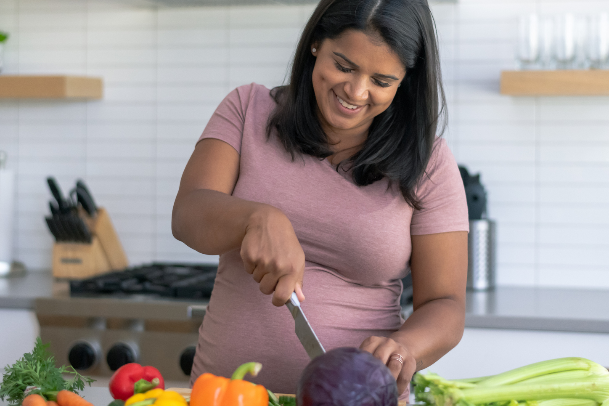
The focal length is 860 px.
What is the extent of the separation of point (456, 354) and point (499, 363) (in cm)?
11

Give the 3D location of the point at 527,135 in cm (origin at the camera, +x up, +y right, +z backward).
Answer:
(22, 71, -273)

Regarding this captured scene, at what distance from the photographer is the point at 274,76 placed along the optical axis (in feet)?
9.55

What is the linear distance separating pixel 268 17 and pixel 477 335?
50.9 inches

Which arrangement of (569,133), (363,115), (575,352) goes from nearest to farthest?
(363,115) < (575,352) < (569,133)

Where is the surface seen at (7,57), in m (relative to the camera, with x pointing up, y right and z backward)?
(0.53, -1.07, -3.08)

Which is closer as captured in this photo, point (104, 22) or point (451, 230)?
point (451, 230)

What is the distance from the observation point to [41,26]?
3.05 meters

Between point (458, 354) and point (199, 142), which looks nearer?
point (199, 142)

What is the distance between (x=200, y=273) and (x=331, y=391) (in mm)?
1709

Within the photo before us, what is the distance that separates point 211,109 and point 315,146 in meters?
1.52

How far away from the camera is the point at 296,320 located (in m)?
1.22

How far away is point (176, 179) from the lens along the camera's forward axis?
2.97 m

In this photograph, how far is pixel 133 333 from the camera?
238 centimetres

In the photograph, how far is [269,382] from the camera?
4.69 ft

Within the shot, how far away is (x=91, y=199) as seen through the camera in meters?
2.82

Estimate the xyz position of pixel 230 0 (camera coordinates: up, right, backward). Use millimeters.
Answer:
(660, -240, -2775)

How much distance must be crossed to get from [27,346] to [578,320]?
152 centimetres

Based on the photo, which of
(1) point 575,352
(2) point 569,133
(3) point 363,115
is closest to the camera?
(3) point 363,115

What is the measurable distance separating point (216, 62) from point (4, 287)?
39.7 inches

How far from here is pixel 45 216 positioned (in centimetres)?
304

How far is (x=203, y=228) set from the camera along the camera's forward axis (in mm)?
1289

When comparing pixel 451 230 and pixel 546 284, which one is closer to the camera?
pixel 451 230
